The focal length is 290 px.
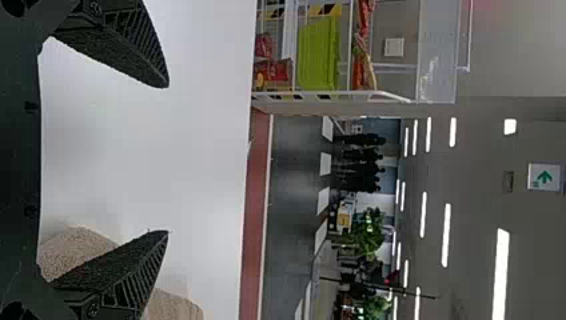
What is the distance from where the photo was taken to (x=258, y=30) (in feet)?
7.443

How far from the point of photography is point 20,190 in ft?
0.293

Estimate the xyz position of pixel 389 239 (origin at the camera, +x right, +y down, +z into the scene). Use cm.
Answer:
(363.6, 277.1, 989.4)

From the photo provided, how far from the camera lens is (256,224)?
3.053 m

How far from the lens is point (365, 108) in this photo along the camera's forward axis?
96.11 inches

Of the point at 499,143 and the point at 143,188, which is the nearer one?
the point at 143,188

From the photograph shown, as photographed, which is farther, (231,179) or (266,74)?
(266,74)

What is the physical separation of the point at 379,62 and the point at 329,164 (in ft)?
19.584

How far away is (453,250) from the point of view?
5472mm

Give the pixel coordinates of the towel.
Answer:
[78,251]

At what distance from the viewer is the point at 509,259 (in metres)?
3.374

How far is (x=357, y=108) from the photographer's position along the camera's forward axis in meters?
2.465

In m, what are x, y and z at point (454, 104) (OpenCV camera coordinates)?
(1.249, -0.396, 2.092)

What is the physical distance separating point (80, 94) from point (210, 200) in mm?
244

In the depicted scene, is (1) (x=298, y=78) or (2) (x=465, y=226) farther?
(2) (x=465, y=226)

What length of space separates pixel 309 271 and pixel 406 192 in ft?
17.861

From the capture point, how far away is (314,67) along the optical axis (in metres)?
1.485

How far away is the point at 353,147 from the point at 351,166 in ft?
2.102
